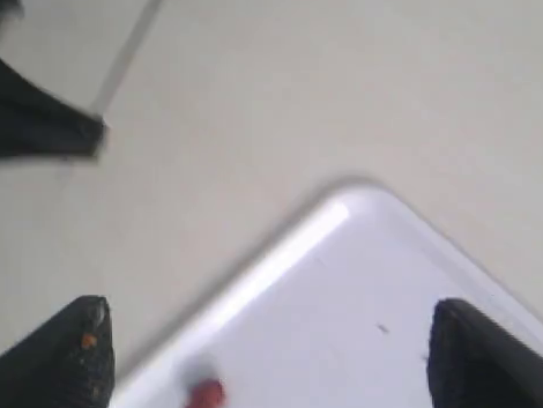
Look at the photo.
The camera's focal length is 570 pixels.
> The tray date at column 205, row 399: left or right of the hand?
left
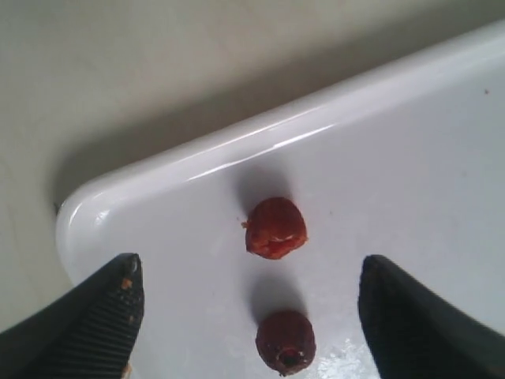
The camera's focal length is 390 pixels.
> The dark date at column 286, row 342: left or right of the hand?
right
